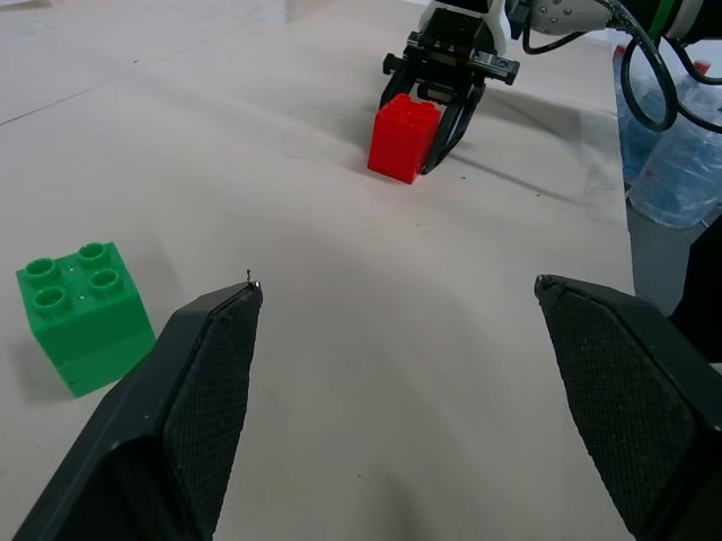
### I'd like the distance from the camera to the spot at (428, 148). A rough figure will do. Tell me briefly.
The camera is 28 centimeters from the spot at (428, 148).

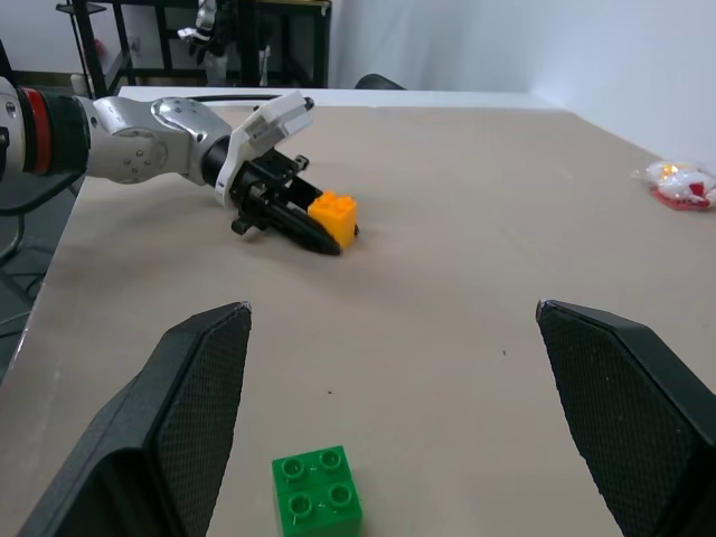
### I'd like the distance from the camera to the spot at (37, 405). A rough figure will do. Tell me briefly.
The camera is 23 centimeters from the spot at (37, 405).

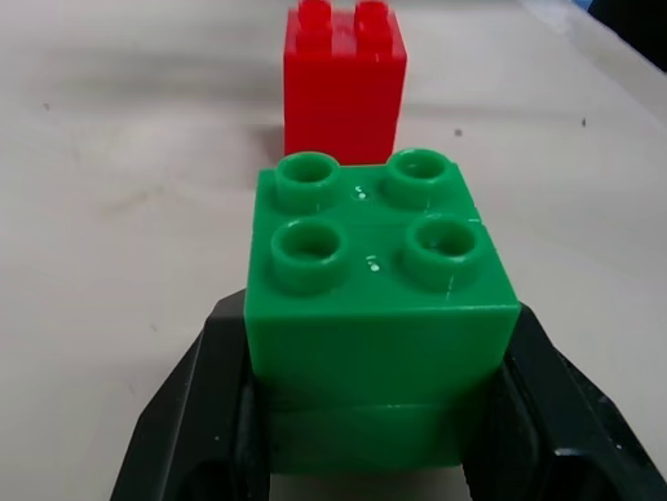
### I'd like the distance from the camera to the spot at (257, 229). A rough figure will do. Tell me briefly.
The camera is 8 centimeters from the spot at (257, 229).

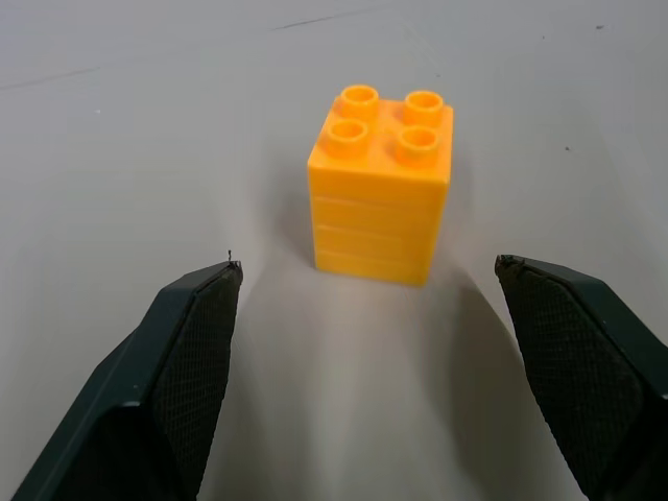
### I'd like the distance from the camera to the spot at (482, 326). A rough figure will do. Tell me briefly.
The camera is 11 centimeters from the spot at (482, 326).

